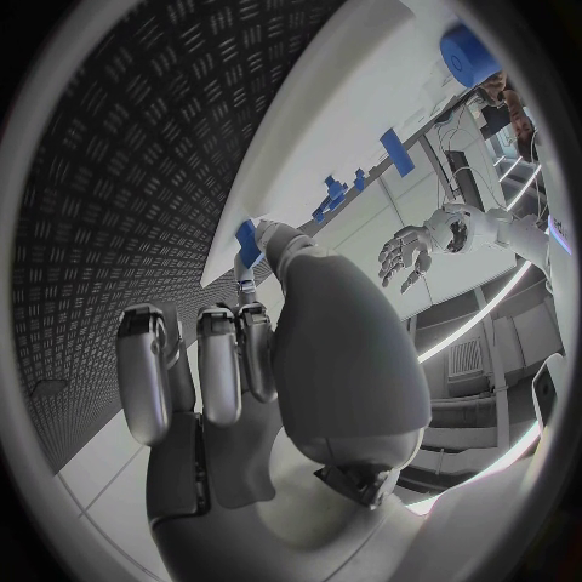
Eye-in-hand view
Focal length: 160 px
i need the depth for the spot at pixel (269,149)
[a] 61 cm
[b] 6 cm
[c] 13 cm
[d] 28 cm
[b]
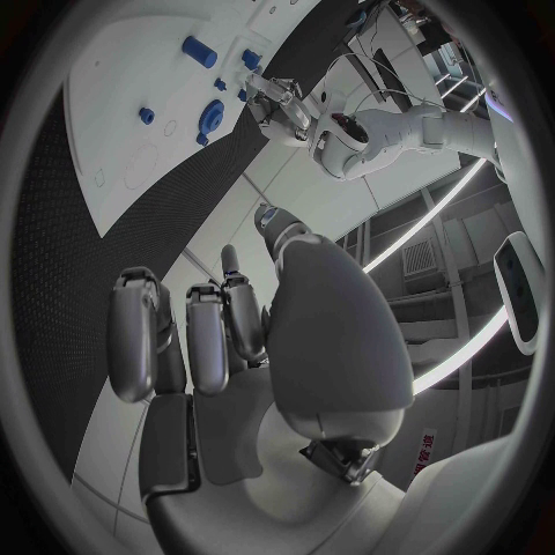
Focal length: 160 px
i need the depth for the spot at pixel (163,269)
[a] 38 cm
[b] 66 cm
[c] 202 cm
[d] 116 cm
[b]
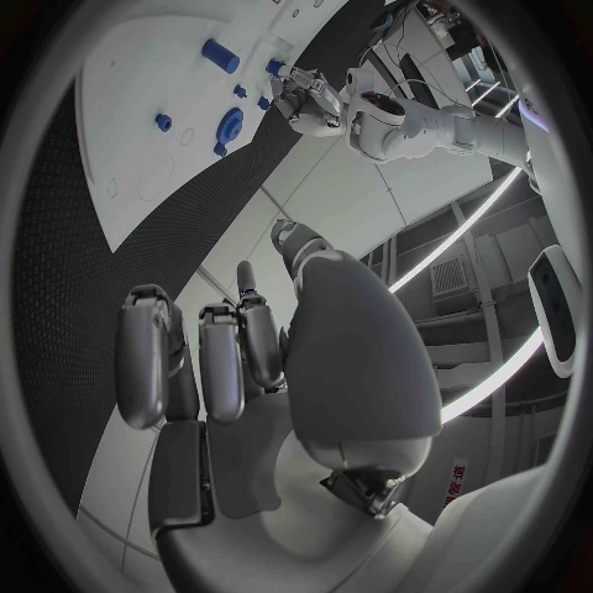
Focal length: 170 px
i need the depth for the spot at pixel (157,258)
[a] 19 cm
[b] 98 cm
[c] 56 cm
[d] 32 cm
[d]
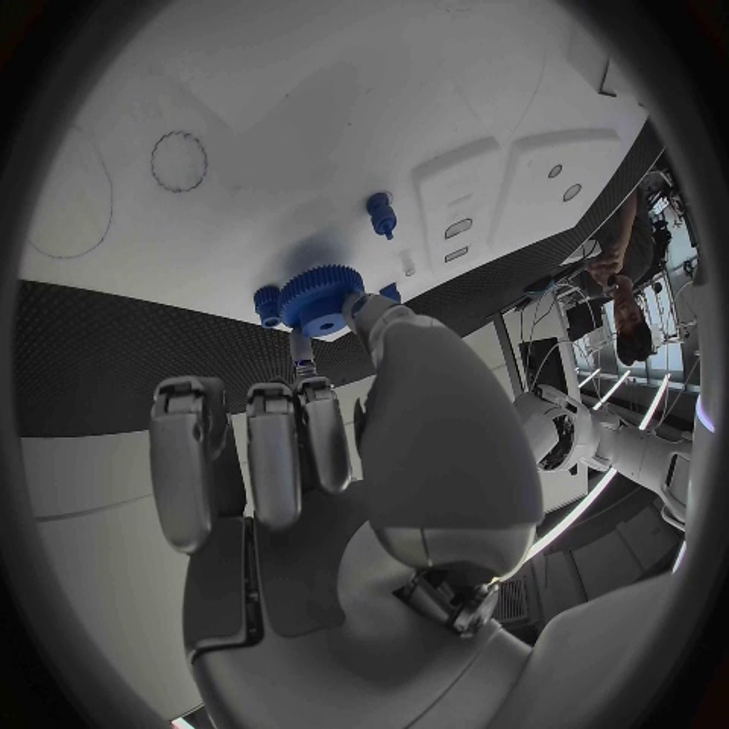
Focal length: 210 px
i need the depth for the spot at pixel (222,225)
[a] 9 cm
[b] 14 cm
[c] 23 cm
[a]
